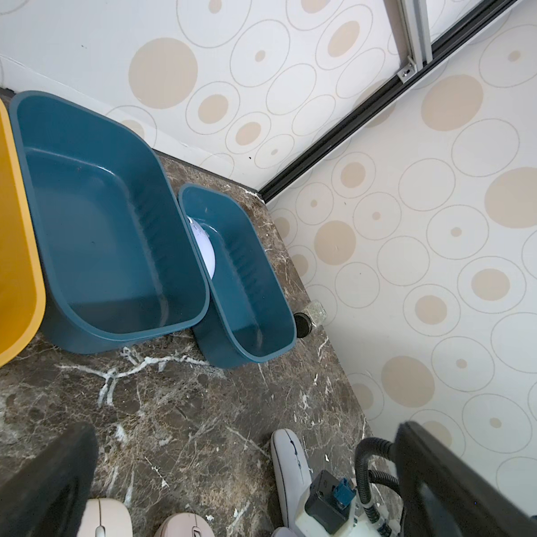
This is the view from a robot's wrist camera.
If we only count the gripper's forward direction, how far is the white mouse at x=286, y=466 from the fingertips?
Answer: 16.3cm
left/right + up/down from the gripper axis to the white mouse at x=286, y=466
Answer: right: 5.4cm, then down: 27.9cm
